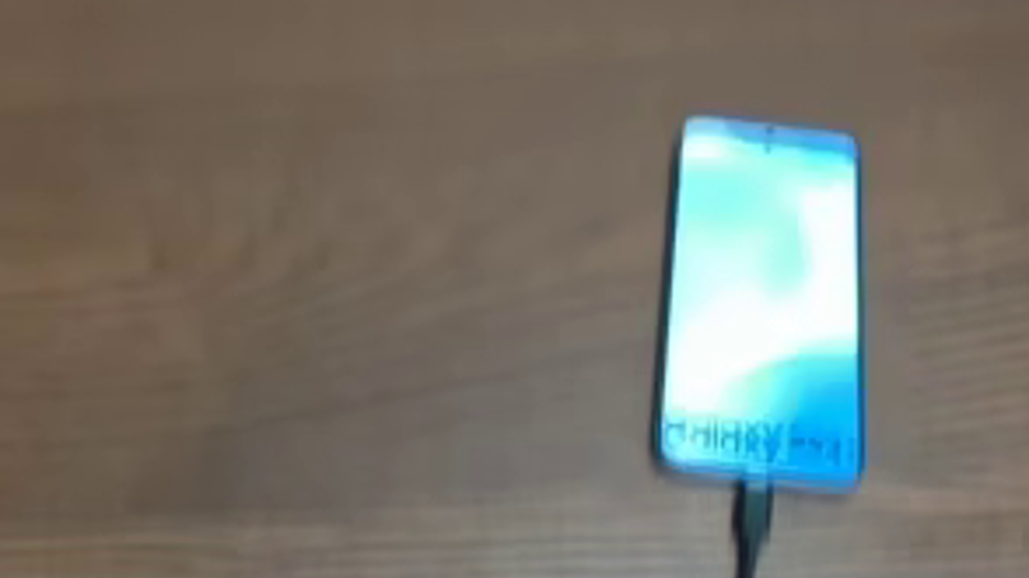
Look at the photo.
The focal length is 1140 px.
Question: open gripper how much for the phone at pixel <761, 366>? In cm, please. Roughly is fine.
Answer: 7 cm

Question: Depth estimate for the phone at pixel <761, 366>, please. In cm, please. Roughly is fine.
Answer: 43 cm

